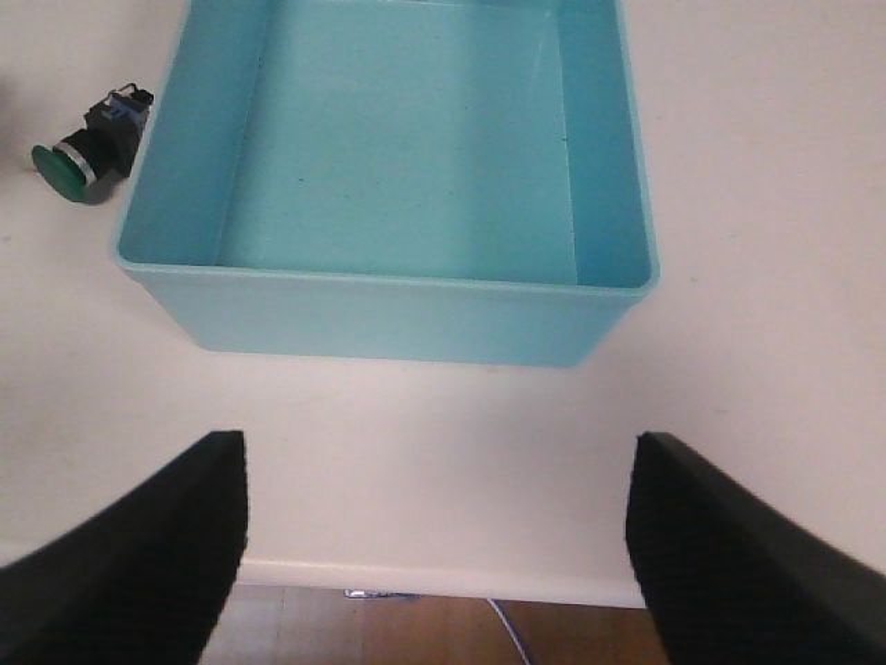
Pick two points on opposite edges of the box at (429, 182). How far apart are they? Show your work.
True size ≈ 23.5 cm
Edge pixels: (133, 182), (644, 182)
Size in pixels = 644 - 133 = 511 px
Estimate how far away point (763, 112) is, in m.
0.491
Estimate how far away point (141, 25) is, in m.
0.495
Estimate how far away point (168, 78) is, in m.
0.339
